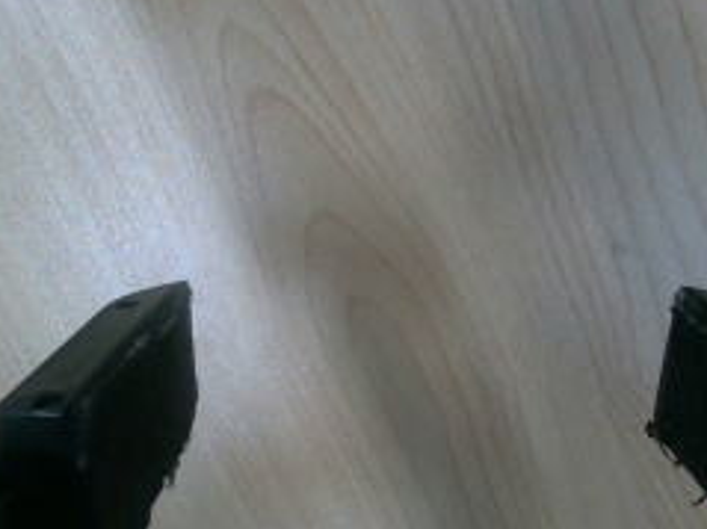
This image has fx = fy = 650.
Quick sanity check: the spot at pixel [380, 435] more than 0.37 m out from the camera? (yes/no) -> No
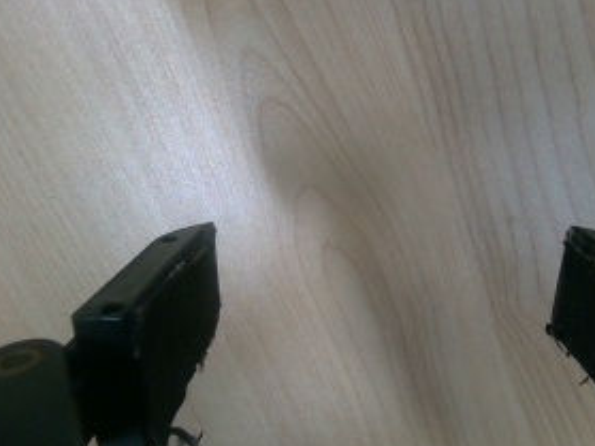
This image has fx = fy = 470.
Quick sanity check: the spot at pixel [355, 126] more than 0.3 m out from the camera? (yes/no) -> No
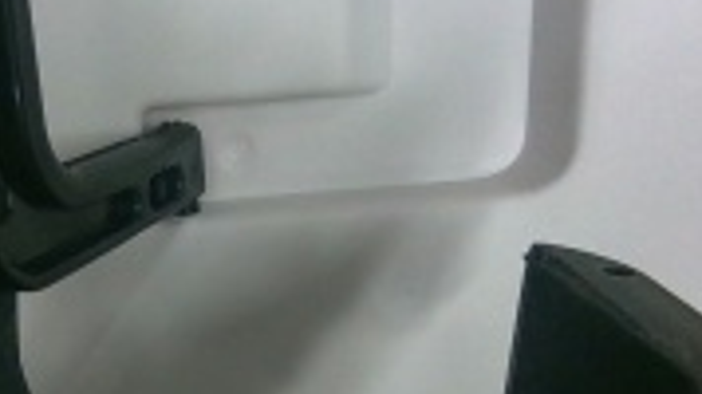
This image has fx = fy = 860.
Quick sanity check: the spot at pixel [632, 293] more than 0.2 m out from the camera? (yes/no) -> No
